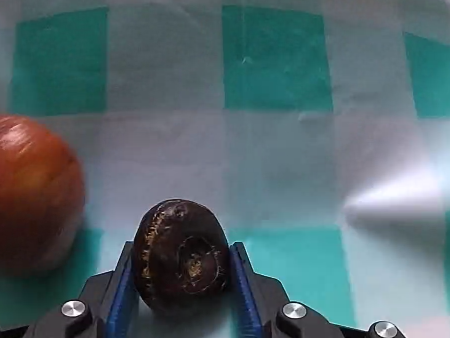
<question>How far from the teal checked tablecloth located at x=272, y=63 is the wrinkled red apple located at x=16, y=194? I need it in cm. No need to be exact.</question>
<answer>about 13 centimeters</answer>
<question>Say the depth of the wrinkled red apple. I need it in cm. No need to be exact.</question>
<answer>about 9 centimeters</answer>
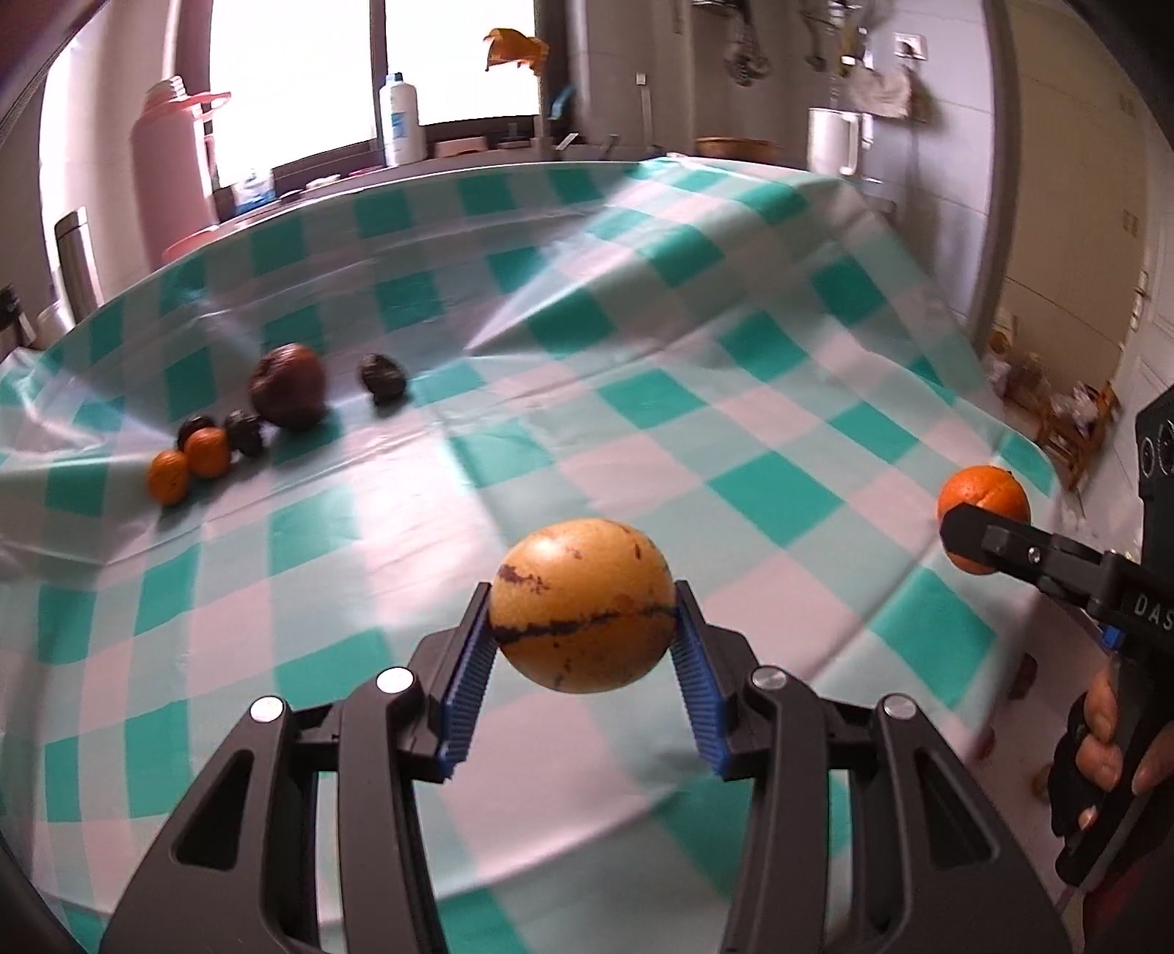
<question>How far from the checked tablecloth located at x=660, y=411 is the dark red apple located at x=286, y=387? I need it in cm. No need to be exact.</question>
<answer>about 26 centimeters</answer>
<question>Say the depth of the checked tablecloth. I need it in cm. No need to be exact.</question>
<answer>about 28 centimeters</answer>
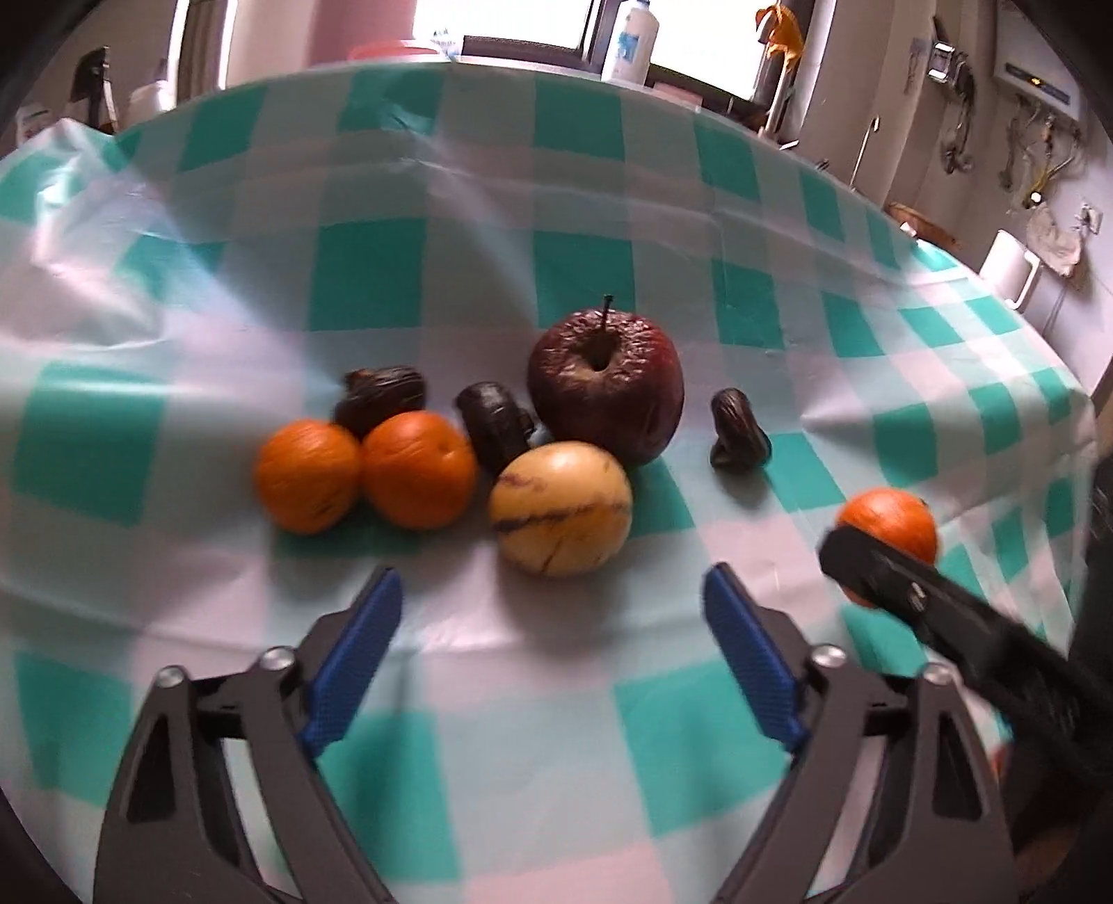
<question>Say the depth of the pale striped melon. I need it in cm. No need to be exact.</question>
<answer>about 13 centimeters</answer>
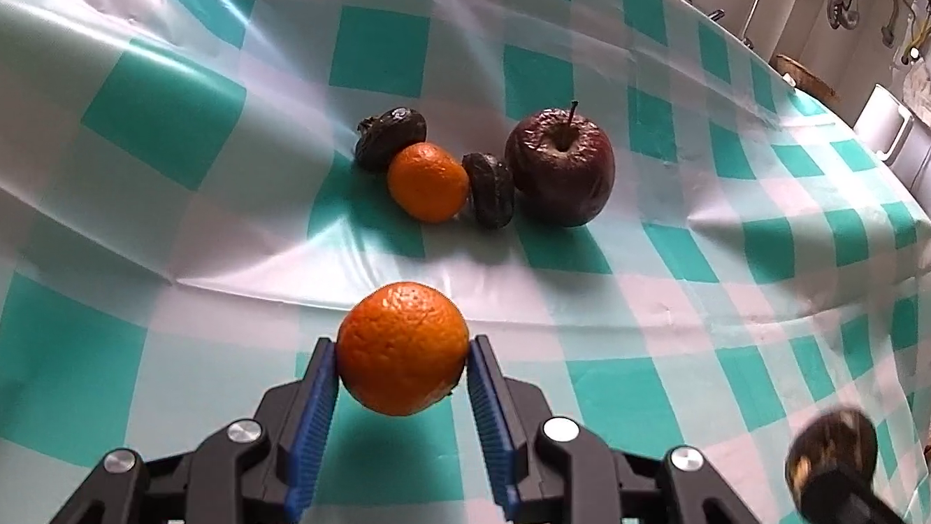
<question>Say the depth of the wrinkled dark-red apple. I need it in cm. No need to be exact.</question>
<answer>about 21 centimeters</answer>
